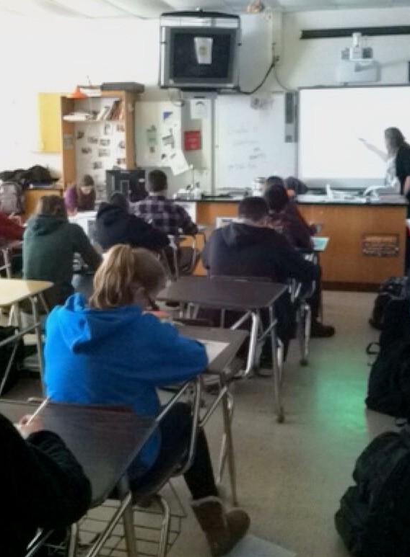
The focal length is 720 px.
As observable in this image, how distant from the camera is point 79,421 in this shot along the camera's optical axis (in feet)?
5.80

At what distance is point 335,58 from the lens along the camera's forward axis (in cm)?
800

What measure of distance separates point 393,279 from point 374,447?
2843 mm

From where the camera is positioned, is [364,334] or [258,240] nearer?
[258,240]

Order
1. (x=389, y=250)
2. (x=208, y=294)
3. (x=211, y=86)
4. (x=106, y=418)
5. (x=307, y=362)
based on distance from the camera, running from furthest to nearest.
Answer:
1. (x=211, y=86)
2. (x=389, y=250)
3. (x=307, y=362)
4. (x=208, y=294)
5. (x=106, y=418)

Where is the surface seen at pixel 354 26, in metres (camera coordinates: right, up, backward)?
(1.64, 2.78, -7.90)

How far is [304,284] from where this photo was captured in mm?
4072

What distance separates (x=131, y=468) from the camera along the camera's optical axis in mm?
1968

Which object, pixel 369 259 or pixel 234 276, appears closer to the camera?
pixel 234 276

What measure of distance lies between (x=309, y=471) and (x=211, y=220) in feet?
13.7

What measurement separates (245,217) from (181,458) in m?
1.96

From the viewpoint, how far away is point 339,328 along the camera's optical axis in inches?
210

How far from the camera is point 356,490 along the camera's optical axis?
247 cm

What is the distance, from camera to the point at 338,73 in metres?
7.92

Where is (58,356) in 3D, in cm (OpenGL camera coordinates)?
(-41, -22, -202)

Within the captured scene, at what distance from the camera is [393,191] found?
22.2 feet

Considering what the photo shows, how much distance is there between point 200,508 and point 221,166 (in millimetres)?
6508

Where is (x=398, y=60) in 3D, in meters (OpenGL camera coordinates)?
(2.11, 2.39, -7.84)

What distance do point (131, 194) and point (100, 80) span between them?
2318mm

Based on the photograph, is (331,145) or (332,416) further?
(331,145)

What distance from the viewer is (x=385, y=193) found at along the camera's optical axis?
6750mm

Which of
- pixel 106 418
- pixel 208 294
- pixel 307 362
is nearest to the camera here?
pixel 106 418

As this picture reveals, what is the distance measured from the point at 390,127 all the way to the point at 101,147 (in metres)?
3.44
